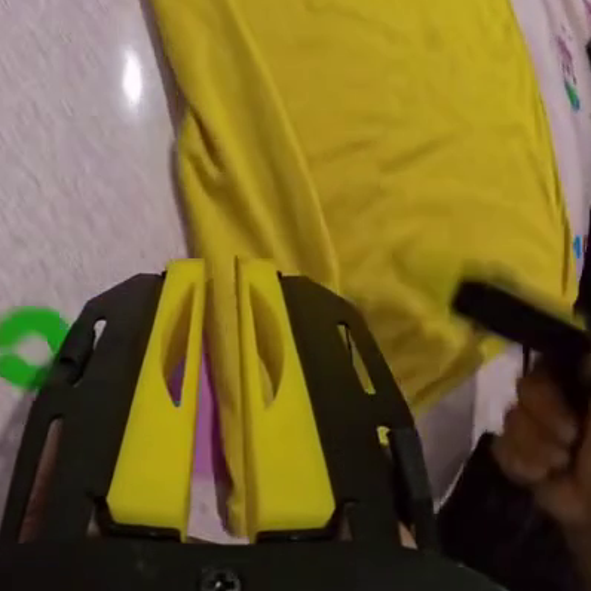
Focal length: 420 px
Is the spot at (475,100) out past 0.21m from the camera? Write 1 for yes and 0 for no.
1
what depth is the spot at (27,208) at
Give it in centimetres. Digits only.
15.0
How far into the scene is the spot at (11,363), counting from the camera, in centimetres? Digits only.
15.1
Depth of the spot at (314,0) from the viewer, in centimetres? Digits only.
22.3
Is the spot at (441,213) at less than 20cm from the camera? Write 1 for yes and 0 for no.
0
